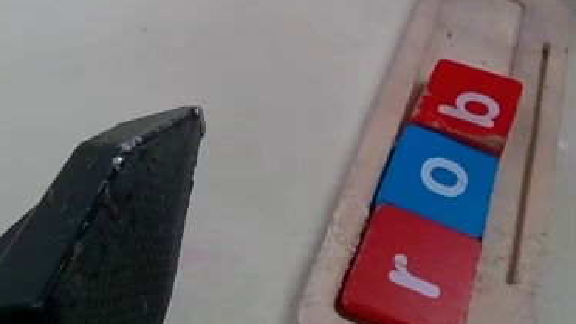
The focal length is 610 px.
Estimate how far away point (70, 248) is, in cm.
6.2
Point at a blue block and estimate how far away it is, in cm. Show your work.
Position in the image: (438, 177)
Endpoints: (390, 162), (490, 195)
Size in the image = sqrt((490 - 390)^2 + (195 - 162)^2) = 105 px
Actual size: about 3.1 cm
Distance from the camera = focal length * actual size / size in the image = 610 * 3.1 / 105 = 18.0 cm
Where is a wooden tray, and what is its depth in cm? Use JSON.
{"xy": [507, 30], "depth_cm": 24.0}
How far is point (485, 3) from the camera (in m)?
0.25
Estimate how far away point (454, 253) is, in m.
0.17
